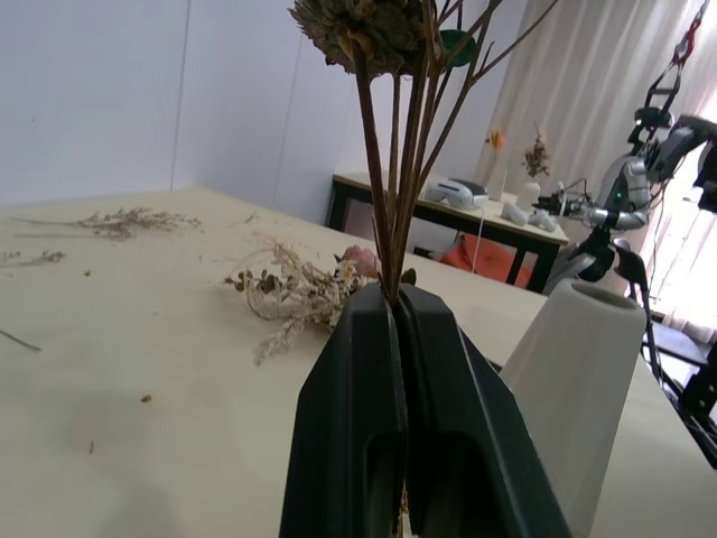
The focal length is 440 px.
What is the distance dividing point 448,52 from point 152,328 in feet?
1.205

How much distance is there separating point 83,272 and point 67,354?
0.512 ft

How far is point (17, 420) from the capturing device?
256 millimetres

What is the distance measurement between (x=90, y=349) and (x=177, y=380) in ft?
0.246

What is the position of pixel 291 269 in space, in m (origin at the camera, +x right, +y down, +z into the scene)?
(-0.061, -0.001, 0.420)

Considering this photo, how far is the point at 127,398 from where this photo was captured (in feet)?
0.972

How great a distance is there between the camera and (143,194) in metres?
0.764

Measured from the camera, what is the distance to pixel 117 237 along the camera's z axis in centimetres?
55.9

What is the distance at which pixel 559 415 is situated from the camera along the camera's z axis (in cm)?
20.7

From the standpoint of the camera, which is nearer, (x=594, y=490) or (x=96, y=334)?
(x=594, y=490)

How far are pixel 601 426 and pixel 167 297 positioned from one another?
392 mm

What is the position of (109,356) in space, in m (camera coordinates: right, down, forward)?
(-0.187, 0.066, 0.333)

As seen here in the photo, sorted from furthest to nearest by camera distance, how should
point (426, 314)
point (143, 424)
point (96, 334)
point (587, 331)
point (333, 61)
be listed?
point (96, 334)
point (143, 424)
point (587, 331)
point (333, 61)
point (426, 314)

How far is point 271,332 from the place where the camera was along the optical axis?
42.8 centimetres

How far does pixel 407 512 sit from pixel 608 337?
0.157 m

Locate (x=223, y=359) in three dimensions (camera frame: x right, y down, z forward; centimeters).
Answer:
(-11.0, 7.4, 36.7)

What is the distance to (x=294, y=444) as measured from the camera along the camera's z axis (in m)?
0.062

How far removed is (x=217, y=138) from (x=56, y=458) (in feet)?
2.463

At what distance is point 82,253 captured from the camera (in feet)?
1.612

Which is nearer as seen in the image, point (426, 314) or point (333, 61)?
point (426, 314)

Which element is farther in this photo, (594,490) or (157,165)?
(157,165)

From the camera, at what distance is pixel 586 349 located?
19.8 cm

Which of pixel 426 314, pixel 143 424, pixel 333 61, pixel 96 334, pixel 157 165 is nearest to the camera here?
pixel 426 314
